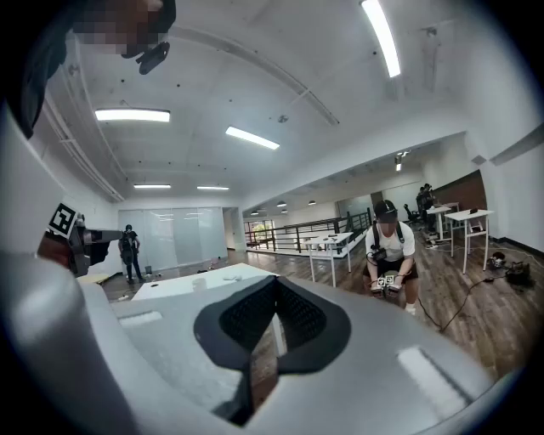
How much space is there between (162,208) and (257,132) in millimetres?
4049

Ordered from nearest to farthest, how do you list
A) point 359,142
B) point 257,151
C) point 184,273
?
point 359,142
point 184,273
point 257,151

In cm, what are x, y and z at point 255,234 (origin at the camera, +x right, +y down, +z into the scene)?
(-97.3, 77.6, 542.1)

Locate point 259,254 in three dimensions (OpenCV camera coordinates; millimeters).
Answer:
(-701, 1434, 4747)

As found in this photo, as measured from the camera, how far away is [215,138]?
9.188ft

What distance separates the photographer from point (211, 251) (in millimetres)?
4585

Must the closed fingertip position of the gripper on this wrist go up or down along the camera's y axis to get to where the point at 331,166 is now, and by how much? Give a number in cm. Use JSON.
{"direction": "up", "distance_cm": 122.9}

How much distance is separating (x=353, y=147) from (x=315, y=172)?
104.3cm

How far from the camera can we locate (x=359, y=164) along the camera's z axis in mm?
2295

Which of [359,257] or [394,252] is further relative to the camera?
[359,257]

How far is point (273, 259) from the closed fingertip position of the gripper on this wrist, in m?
3.86

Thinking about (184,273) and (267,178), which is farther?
(267,178)

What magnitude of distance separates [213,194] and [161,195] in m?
2.02

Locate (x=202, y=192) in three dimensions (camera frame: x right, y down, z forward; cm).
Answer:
(-302.1, -98.2, 466.8)

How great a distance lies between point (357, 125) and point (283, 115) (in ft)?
5.78

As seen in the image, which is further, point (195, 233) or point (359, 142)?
point (195, 233)

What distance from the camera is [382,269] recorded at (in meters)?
0.93

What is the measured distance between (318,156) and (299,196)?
9.538 ft

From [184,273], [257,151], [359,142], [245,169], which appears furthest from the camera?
[245,169]

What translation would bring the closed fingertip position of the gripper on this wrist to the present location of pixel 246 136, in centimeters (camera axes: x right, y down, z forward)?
(-53.7, -146.0, 188.6)

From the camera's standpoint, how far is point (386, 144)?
72.21 inches

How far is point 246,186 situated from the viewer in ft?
17.73

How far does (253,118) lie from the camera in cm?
245.5

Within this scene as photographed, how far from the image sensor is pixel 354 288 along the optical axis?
1.44 metres

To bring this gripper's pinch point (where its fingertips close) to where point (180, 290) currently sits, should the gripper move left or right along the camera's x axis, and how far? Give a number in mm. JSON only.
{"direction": "left", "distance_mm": 550}

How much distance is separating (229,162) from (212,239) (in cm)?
296.1

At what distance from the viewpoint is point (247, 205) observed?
537.6 cm
